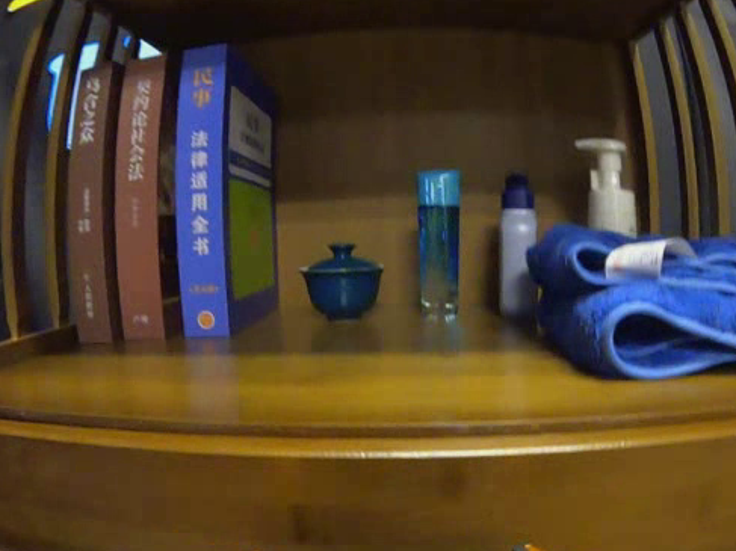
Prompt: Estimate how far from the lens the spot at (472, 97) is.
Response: 551 mm

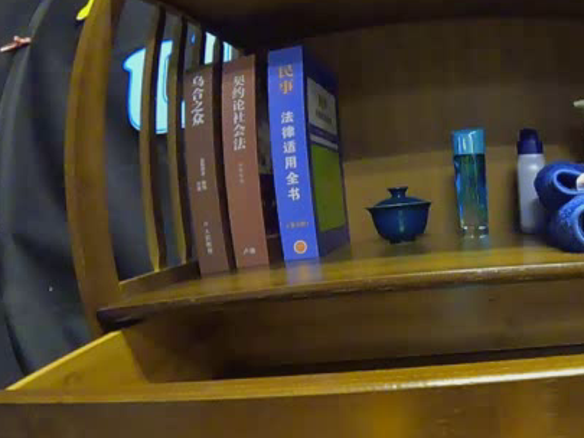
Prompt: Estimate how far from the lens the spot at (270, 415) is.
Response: 137 mm

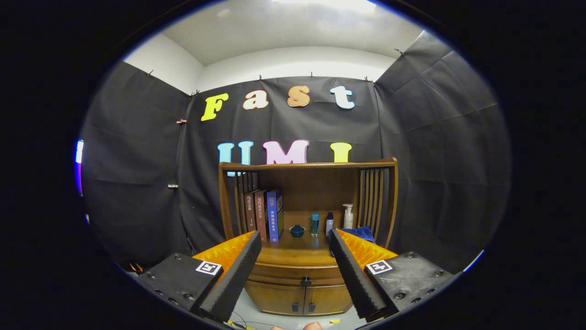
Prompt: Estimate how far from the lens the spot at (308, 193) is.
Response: 821 mm

